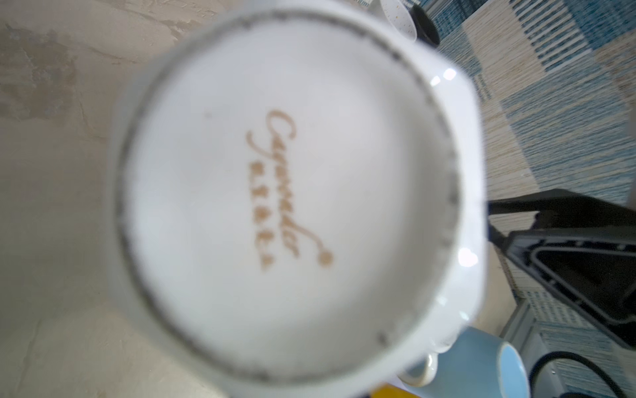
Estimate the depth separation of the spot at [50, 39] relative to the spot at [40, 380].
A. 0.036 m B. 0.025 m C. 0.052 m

C. 0.052 m

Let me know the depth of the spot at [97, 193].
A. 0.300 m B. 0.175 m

B. 0.175 m

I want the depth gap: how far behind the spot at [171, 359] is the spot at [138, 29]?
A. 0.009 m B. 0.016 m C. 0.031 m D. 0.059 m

D. 0.059 m

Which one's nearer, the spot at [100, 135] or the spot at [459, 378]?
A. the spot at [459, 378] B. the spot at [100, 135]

B. the spot at [100, 135]

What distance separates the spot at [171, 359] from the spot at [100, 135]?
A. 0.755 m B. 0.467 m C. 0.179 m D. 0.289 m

C. 0.179 m

